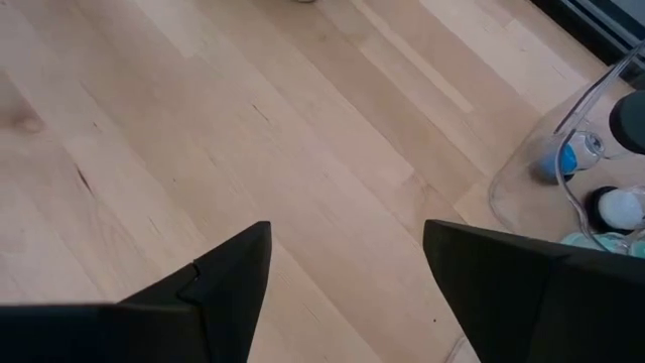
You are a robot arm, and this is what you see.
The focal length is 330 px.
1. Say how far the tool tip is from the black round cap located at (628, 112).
23.8 centimeters, roughly.
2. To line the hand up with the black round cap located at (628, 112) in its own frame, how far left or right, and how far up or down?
You'd move 19.9 centimeters to the right and 2.1 centimeters up.
